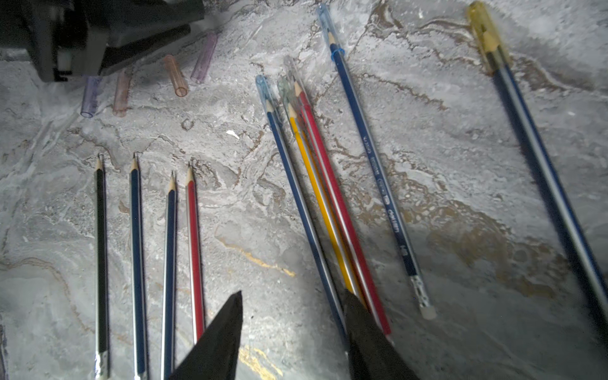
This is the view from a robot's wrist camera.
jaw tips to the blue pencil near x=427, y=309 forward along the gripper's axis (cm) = 0.9
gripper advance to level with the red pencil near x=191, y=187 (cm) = 9.0
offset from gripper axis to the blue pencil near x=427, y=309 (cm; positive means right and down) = [6.8, 1.3]
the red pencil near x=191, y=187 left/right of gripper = left
